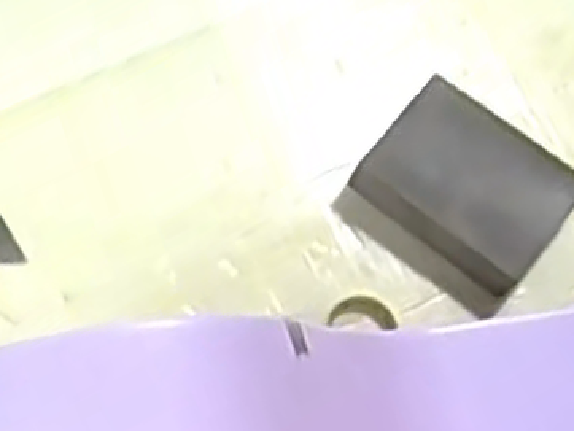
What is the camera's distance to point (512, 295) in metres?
0.577

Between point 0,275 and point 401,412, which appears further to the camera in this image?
point 0,275

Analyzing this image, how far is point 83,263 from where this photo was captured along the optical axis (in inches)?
21.71

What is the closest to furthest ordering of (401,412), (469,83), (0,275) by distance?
(401,412) < (0,275) < (469,83)

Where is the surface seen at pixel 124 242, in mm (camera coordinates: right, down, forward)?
(-81, 13, 560)

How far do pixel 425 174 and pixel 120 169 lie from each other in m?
0.152

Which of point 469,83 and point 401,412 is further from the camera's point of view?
point 469,83

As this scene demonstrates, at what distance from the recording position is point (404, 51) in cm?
62.4

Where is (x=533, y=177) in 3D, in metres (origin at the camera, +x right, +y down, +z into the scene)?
(0.116, -0.017, 0.570)

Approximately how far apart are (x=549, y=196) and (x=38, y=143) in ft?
0.835

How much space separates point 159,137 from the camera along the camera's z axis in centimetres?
58.7

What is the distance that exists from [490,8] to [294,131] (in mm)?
125

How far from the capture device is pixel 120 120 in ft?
1.931

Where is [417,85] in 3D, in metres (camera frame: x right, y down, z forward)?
(0.066, -0.066, 0.613)

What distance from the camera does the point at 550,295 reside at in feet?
1.913

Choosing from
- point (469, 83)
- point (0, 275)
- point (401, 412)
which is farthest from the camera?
point (469, 83)

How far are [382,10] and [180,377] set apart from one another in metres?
0.462

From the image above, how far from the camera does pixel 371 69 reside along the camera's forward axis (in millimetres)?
621

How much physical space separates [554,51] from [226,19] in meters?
0.172

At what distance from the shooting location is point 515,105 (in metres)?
0.621

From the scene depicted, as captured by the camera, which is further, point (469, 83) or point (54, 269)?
point (469, 83)

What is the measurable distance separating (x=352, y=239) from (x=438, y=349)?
0.334 meters

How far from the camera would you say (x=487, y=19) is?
632mm
